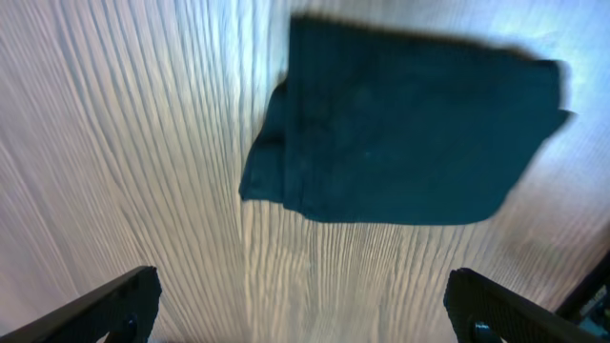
Q1. What's the forward offset of the black garment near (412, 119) from the fingertips along the tool axis? Use inches. Number only.
A1. 5.2

Q2. If the gripper were to line up with the black garment, would it shift left or right?
A2. right

Q3. In the camera on the hand, the black garment is how much up or down from the gripper center line? Use inches. Number only. Count up as positive.
A3. +0.6

